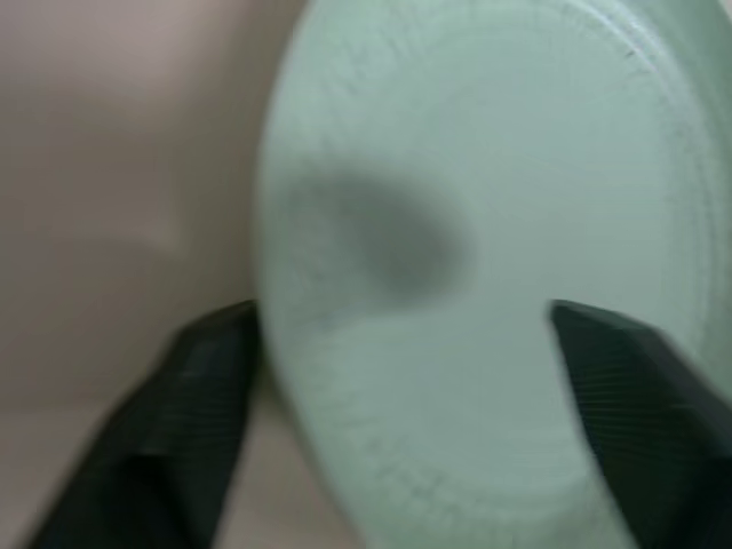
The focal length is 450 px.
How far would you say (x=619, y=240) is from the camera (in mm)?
153

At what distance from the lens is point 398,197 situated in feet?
0.368

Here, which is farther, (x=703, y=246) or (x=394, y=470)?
(x=703, y=246)

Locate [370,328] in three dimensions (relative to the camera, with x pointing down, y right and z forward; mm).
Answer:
(12, 1, 109)

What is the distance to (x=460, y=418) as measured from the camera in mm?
121

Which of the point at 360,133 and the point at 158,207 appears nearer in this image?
the point at 158,207

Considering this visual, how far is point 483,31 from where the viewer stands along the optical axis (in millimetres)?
126

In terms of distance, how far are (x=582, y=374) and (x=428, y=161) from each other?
0.062 metres

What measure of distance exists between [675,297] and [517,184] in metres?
0.085

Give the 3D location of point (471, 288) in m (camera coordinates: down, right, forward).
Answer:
(0.002, 0.028, 0.121)

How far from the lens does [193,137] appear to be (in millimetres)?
90

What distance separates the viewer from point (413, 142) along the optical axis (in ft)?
0.375

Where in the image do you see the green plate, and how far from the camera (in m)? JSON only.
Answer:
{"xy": [480, 252], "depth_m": 0.123}

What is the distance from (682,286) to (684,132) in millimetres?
57

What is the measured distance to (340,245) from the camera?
0.105m

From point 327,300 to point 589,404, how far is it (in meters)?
0.058

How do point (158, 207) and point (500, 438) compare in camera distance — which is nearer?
point (158, 207)

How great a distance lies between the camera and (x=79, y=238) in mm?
81
